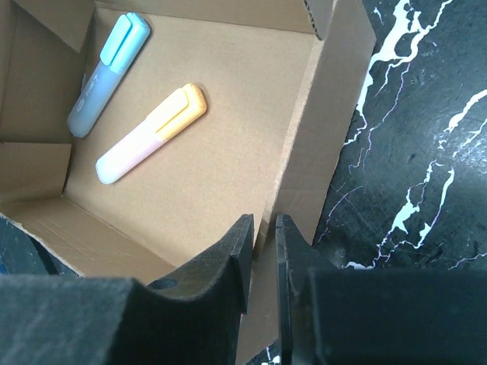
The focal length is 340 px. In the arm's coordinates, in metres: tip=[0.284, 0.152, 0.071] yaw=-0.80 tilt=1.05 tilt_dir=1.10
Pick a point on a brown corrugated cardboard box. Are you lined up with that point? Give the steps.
Brown corrugated cardboard box: pixel (272, 48)
Where the gripper would land if lowered straight down: (308, 219)
Offset right in the picture ≈ -0.022 m
Offset up in the picture ≈ 0.106 m
Picture right, in the arm's axes = (cos(yaw), sin(yaw)) = (cos(-0.80), sin(-0.80)) = (0.697, -0.717)
Picture up, in the arm's axes = (-sin(yaw), cos(yaw)) = (0.717, 0.697)
Move = offset right * picture right + offset up * picture up = -0.022 * (0.697, -0.717) + 0.106 * (0.717, 0.697) = (0.061, 0.090) m
Target = tip + move = (0.284, 0.152) + (0.061, 0.090) = (0.345, 0.242) m
Distance to move = sqrt(0.061^2 + 0.090^2) = 0.109 m
Lined up (within 0.02 m)? 0.109 >= 0.02, so no
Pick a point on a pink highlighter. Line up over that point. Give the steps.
Pink highlighter: pixel (180, 109)
Where the gripper would land if lowered straight down: (308, 219)
Offset right in the picture ≈ -0.089 m
Offset up in the picture ≈ 0.075 m
Picture right, in the arm's axes = (cos(yaw), sin(yaw)) = (cos(-0.80), sin(-0.80)) = (0.697, -0.717)
Picture up, in the arm's axes = (-sin(yaw), cos(yaw)) = (0.717, 0.697)
Move = offset right * picture right + offset up * picture up = -0.089 * (0.697, -0.717) + 0.075 * (0.717, 0.697) = (-0.008, 0.116) m
Target = tip + move = (0.284, 0.152) + (-0.008, 0.116) = (0.276, 0.268) m
Distance to move = sqrt((-0.008)^2 + 0.116^2) = 0.116 m
Lined up before the move (within 0.02 m)? 0.116 >= 0.02, so no
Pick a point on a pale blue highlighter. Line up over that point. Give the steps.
Pale blue highlighter: pixel (130, 31)
Where the gripper would land if lowered straight down: (308, 219)
Offset right in the picture ≈ -0.140 m
Offset up in the picture ≈ 0.143 m
Picture right, in the arm's axes = (cos(yaw), sin(yaw)) = (cos(-0.80), sin(-0.80)) = (0.697, -0.717)
Picture up, in the arm's axes = (-sin(yaw), cos(yaw)) = (0.717, 0.697)
Move = offset right * picture right + offset up * picture up = -0.140 * (0.697, -0.717) + 0.143 * (0.717, 0.697) = (0.005, 0.200) m
Target = tip + move = (0.284, 0.152) + (0.005, 0.200) = (0.289, 0.352) m
Distance to move = sqrt(0.005^2 + 0.200^2) = 0.200 m
Lined up before the move (within 0.02 m)? 0.200 >= 0.02, so no
